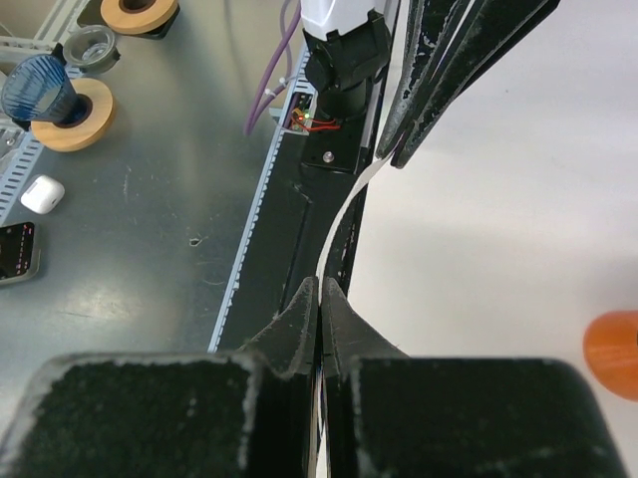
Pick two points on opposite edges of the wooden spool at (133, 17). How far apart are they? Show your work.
True size ≈ 10.3 cm
Endpoints: (103, 17), (170, 17)
Size in pixels = 170 - 103 = 67 px
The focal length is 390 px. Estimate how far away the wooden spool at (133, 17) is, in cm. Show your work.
Distance = focal length × true size / size in pixels = 390 × 10.3 / 67 = 60.0 cm
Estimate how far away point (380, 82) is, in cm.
54.1
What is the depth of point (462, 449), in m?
0.029
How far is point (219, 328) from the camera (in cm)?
44.2
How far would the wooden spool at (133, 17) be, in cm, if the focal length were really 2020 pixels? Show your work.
Distance = focal length × true size / size in pixels = 2020 × 10.3 / 67 = 310.5 cm
